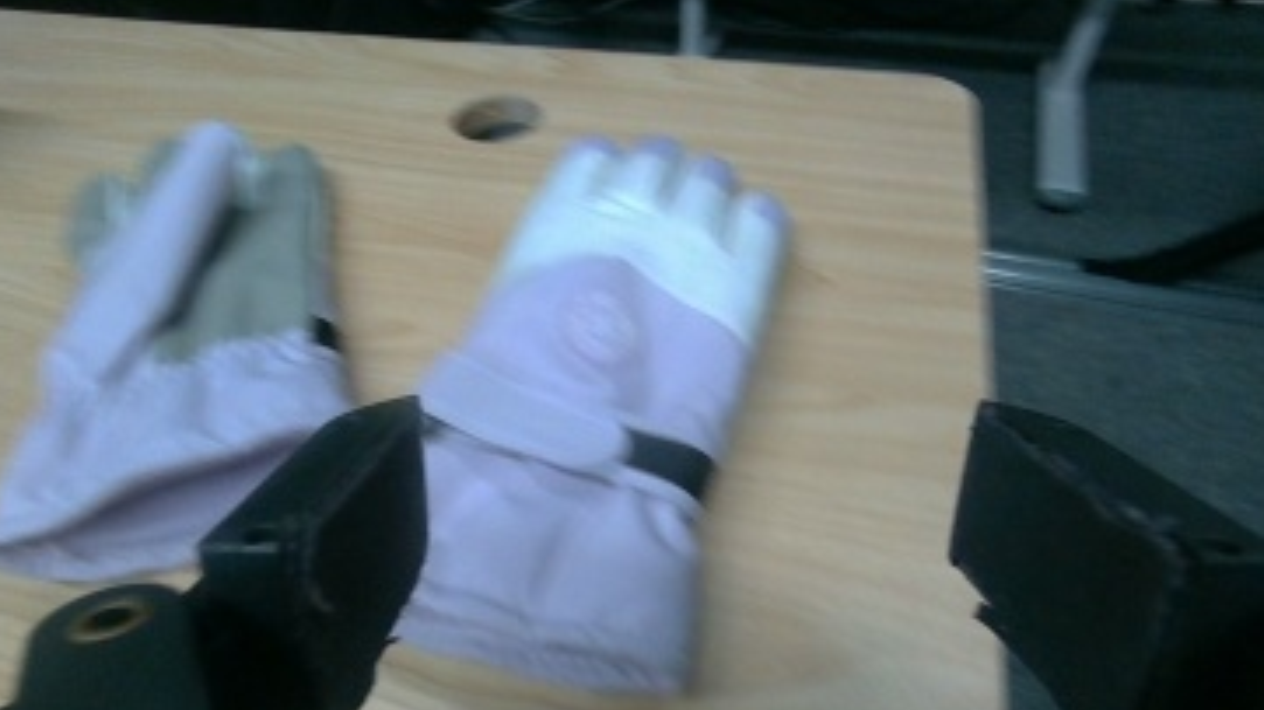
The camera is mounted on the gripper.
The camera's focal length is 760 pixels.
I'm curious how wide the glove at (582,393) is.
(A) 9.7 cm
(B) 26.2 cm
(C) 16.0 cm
(A)
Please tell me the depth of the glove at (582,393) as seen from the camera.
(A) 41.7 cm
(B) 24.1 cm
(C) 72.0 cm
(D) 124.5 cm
(B)
